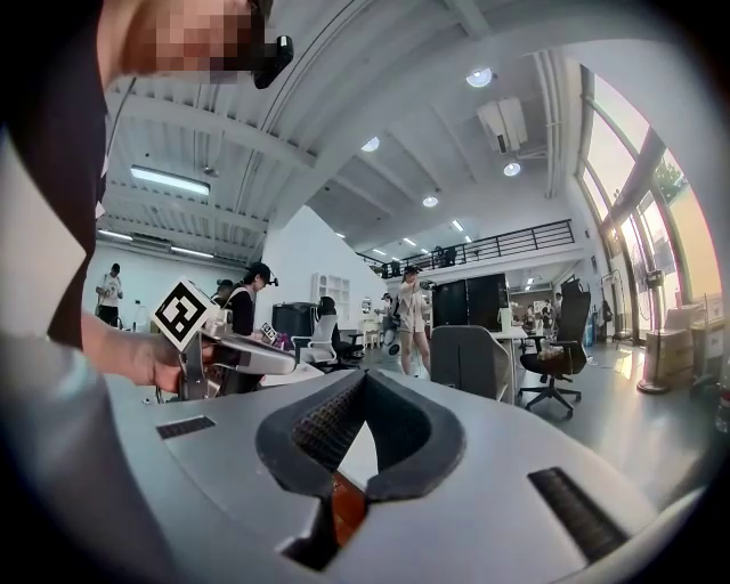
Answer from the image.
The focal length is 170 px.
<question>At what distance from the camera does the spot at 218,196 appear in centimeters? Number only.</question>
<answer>207</answer>
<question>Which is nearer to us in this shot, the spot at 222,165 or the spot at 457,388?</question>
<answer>spot at 457,388</answer>
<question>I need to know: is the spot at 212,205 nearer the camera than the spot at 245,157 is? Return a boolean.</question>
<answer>false</answer>
